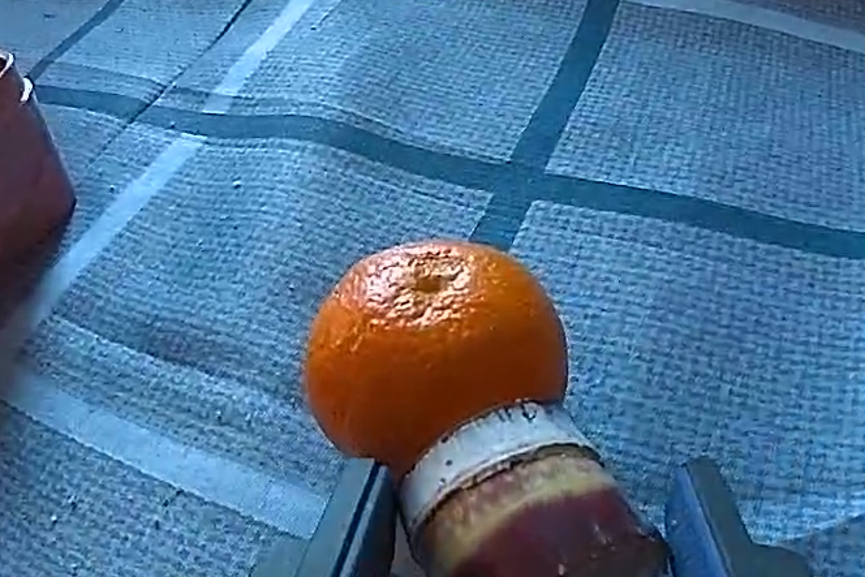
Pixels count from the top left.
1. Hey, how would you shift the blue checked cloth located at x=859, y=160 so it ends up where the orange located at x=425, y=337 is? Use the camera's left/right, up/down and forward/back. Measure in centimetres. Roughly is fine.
11cm to the left, then 4cm down, then 8cm back
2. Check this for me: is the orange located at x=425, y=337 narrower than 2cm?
no
